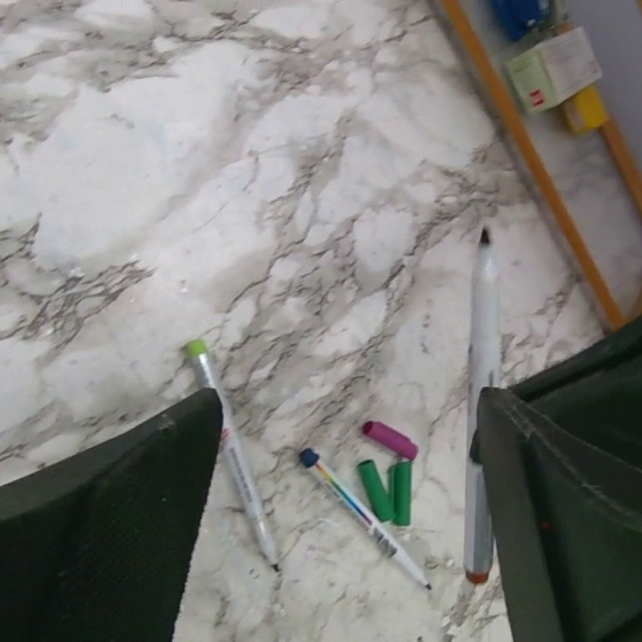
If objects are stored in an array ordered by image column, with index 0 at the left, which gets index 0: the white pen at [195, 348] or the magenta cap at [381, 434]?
The white pen

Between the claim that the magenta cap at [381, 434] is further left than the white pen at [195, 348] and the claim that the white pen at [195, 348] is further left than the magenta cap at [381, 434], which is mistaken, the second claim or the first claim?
The first claim

